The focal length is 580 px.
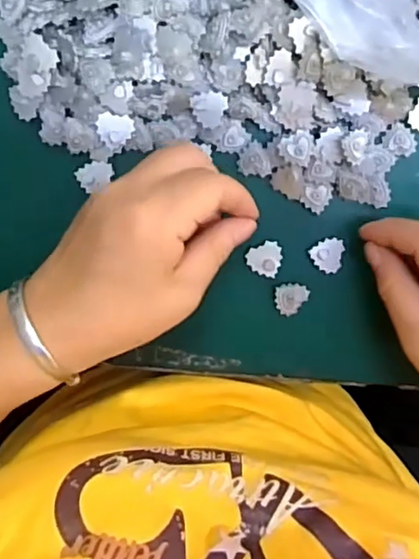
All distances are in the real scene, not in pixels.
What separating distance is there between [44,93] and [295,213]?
0.15m

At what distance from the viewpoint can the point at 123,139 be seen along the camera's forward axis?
315 mm

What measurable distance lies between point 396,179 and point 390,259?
0.06 m

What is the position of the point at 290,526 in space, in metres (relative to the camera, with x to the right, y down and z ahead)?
(0.035, 0.102, 0.256)

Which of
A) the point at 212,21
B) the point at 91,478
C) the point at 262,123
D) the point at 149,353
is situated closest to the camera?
the point at 91,478

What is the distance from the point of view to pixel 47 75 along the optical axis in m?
0.30

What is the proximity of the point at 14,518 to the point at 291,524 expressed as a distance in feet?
0.36

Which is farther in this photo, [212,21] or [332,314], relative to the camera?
[332,314]

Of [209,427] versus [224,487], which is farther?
[209,427]

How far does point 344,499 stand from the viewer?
0.881 feet

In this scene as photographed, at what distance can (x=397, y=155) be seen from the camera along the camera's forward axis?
12.59 inches

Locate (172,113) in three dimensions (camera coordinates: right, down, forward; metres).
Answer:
(-0.020, -0.092, 0.315)

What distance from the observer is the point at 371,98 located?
0.998 ft

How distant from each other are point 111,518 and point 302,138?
20.1 centimetres

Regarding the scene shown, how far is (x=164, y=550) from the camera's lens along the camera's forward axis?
0.788 ft

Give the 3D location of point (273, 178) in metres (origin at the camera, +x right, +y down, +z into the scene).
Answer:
(0.037, -0.058, 0.325)

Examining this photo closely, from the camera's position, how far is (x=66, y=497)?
0.807ft

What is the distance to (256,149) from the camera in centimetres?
31.7

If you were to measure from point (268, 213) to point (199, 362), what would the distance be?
0.10 meters

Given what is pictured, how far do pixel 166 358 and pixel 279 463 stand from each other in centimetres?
10.0

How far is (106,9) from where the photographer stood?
287 mm

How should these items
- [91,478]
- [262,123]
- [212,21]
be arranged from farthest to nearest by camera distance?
[262,123] → [212,21] → [91,478]
